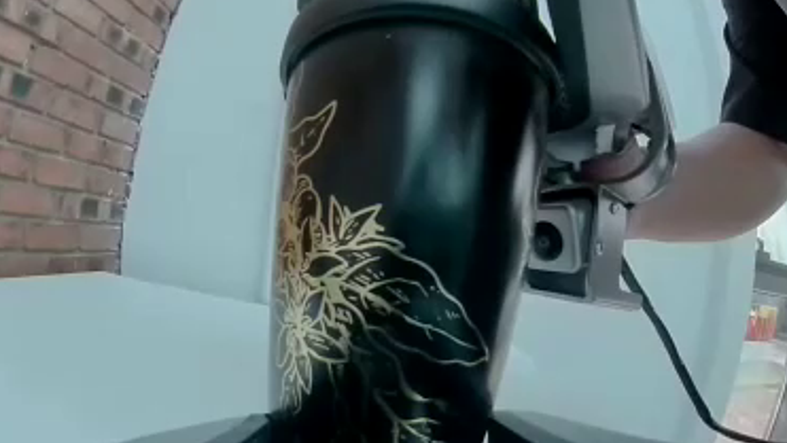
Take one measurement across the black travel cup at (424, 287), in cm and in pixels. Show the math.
True size: about 7.3 cm
Endpoints: (277, 262), (515, 303)
Size in pixels = sqrt((515 - 277)^2 + (303 - 262)^2) = 242 px
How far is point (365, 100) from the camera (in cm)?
7.9
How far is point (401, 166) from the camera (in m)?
0.08
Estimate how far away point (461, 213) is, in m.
0.08
